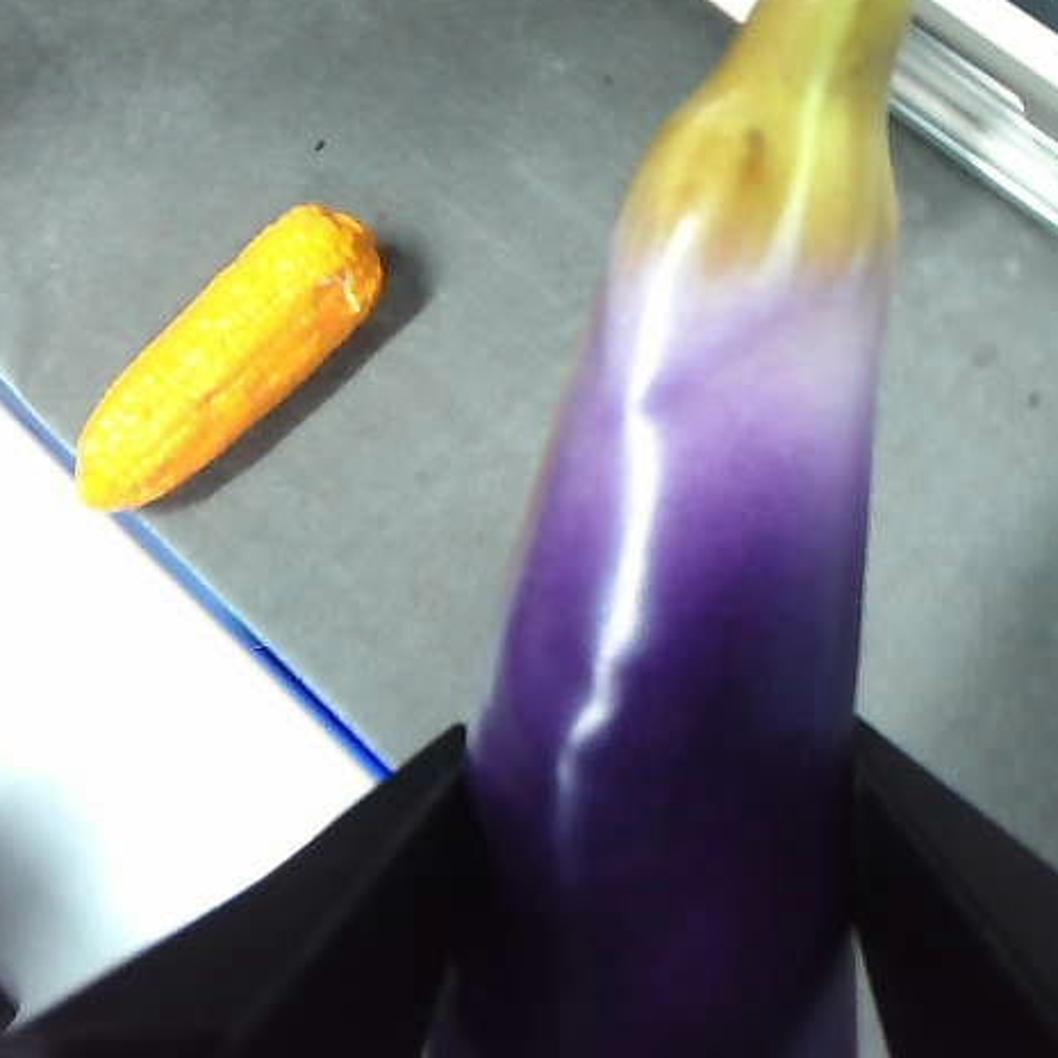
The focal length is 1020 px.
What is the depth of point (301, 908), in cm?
8.1
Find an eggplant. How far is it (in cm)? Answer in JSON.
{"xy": [665, 726], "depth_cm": 9.2}
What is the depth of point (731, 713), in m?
0.093
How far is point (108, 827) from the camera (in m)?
0.345
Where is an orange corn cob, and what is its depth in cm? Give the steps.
Pixel: (301, 285)
Edges: (86, 502), (363, 226)
Size in the image = √((363 - 86)² + (502 - 226)²) = 391 px
Physical size ≈ 13.6 cm
Distance = focal length × physical size / size in the image = 1020 × 13.6 / 391 = 35.5 cm
